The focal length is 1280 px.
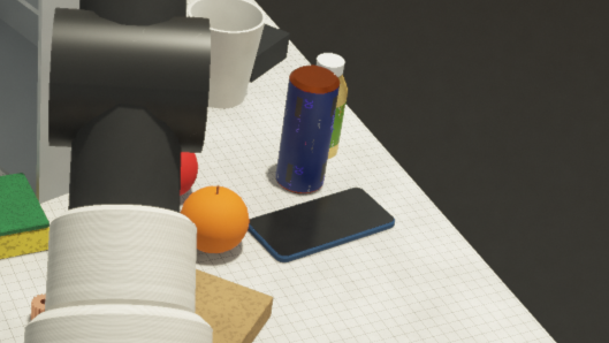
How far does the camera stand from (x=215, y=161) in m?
1.412

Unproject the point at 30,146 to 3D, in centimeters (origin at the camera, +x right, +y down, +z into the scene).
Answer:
(-29.1, -2.6, 138.3)

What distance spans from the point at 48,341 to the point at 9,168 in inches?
32.18

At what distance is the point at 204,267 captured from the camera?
1.260m

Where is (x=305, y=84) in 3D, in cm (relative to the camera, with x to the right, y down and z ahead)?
(0.1, -8.8, 130.8)

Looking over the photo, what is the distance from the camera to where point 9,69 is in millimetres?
1506

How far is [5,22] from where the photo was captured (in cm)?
159.5

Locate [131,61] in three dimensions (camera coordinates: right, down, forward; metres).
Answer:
(-0.079, -0.050, 0.593)

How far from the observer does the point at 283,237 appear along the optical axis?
1.301m

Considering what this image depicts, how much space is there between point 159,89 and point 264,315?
2.027 feet

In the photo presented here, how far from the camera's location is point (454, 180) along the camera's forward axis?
9.737ft

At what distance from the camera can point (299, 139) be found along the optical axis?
52.70 inches

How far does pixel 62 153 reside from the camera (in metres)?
1.298

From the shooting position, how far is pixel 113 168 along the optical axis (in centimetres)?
58.6
